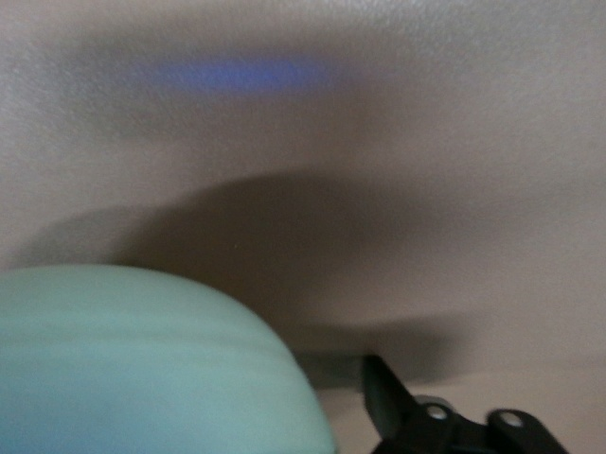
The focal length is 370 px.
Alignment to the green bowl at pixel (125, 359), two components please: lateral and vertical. Left 27mm and up 42mm
